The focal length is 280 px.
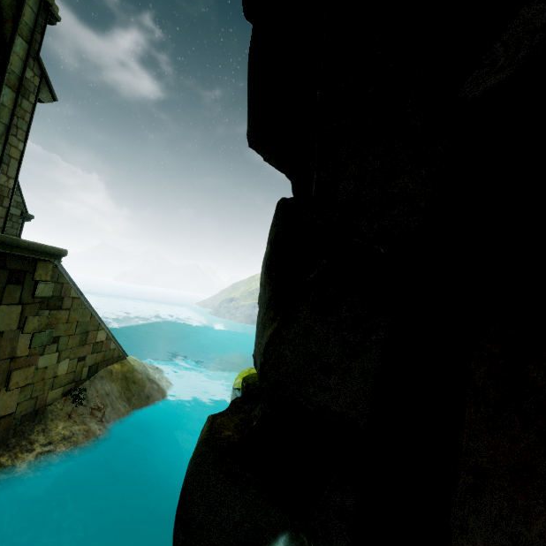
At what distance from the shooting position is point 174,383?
13.6m

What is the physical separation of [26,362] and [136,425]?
13.9ft

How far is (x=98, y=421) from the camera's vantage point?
852 cm

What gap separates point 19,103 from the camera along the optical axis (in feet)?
26.3

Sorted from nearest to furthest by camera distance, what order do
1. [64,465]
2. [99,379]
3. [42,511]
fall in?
1. [42,511]
2. [64,465]
3. [99,379]

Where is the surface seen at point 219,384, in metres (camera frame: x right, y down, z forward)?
(-2.99, 6.09, 15.29)

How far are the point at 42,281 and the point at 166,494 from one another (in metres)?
6.13

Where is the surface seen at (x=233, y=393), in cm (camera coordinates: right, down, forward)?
(-107, 316, 736)

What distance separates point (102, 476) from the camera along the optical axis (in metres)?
7.00

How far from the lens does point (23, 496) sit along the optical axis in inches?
233

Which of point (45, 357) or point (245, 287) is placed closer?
point (45, 357)

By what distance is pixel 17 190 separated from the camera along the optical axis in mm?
12241

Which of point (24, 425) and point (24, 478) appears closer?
point (24, 478)

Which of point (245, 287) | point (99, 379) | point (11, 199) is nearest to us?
point (11, 199)

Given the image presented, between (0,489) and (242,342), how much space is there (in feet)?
123

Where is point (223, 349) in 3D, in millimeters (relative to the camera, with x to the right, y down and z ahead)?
(-7655, 11426, 41880)

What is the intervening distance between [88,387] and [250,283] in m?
68.2

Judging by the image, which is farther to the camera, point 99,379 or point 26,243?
point 99,379

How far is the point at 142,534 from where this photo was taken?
5.85 meters

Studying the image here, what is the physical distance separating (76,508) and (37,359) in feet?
11.7

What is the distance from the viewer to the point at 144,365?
11778 mm

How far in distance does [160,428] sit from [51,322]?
5.33m

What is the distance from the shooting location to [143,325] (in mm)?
67631
